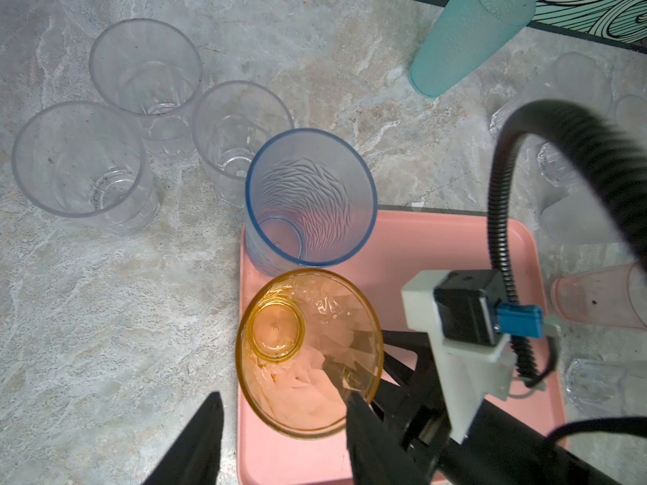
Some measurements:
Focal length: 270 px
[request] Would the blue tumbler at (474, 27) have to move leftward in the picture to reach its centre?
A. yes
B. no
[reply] A
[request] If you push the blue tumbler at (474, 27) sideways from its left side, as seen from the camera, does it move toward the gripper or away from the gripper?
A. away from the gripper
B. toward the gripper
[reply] A
